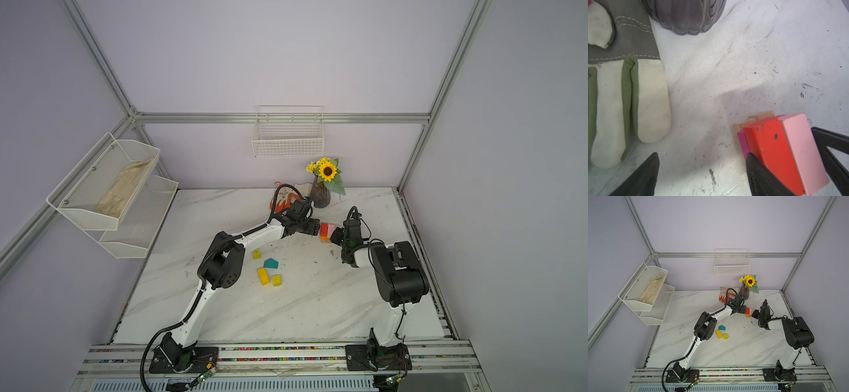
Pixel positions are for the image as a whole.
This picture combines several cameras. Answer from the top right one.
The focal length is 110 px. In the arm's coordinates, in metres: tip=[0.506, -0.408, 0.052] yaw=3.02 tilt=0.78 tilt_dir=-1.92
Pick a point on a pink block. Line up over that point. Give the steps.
Pink block: at (800, 144)
Where the gripper would land: (697, 154)
Offset right in the image ≈ 0.086 m
Offset up in the image ≈ 0.012 m
Image right, in the arm's axes = (cos(yaw), sin(yaw)) = (cos(3.02), sin(3.02)) = (-0.993, 0.121)
Image up, in the arm's axes = (-sin(yaw), cos(yaw)) = (-0.121, -0.993)
Move = offset right × image right + offset up × image up = 0.086 × (-0.993, 0.121) + 0.012 × (-0.121, -0.993) = (-0.087, -0.002) m
New position = tip + move = (0.506, -0.408) + (-0.087, -0.002) = (0.419, -0.410) m
Distance to move = √((-0.087)² + (-0.002)²) = 0.087 m
Lined up before moving (within 0.02 m)? 0.087 ≥ 0.02, so no
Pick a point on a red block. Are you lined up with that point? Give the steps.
Red block: at (770, 149)
Where the gripper would land: (697, 154)
Offset right in the image ≈ 0.052 m
Offset up in the image ≈ 0.008 m
Image right, in the arm's axes = (cos(yaw), sin(yaw)) = (cos(3.02), sin(3.02)) = (-0.993, 0.121)
Image up, in the arm's axes = (-sin(yaw), cos(yaw)) = (-0.121, -0.993)
Move = offset right × image right + offset up × image up = 0.052 × (-0.993, 0.121) + 0.008 × (-0.121, -0.993) = (-0.053, -0.002) m
New position = tip + move = (0.506, -0.408) + (-0.053, -0.002) = (0.453, -0.410) m
Distance to move = √((-0.053)² + (-0.002)²) = 0.053 m
Lined up (within 0.02 m)? 0.053 ≥ 0.02, so no
